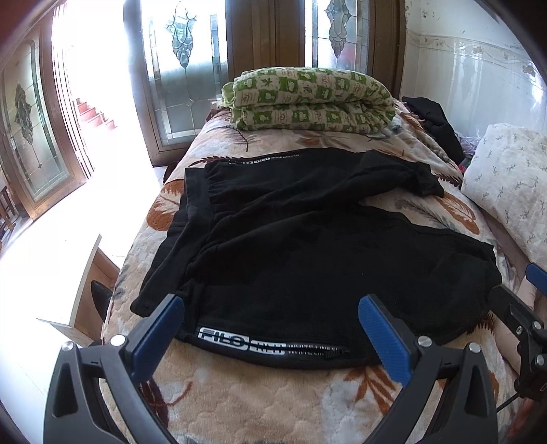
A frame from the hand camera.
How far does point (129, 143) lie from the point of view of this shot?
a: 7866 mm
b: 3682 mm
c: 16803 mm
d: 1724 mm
d
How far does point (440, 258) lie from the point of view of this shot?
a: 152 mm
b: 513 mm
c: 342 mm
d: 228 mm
d
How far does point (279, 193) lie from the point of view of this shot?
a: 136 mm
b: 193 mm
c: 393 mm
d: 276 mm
d
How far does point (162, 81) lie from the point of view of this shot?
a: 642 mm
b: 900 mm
b
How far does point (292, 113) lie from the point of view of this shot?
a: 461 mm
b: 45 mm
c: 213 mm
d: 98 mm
a
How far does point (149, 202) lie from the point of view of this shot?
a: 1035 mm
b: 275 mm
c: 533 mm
a
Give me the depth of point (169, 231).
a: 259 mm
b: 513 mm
a
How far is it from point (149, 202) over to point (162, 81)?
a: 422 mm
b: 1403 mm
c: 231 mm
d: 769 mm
d
